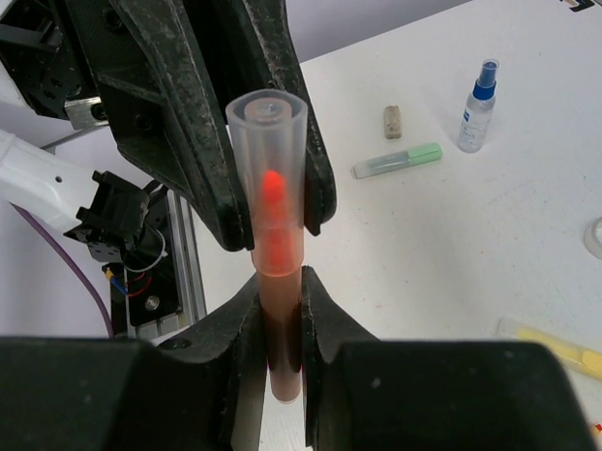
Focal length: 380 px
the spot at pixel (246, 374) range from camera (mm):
78
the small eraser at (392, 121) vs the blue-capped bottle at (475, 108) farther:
small eraser
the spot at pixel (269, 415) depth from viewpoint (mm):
403
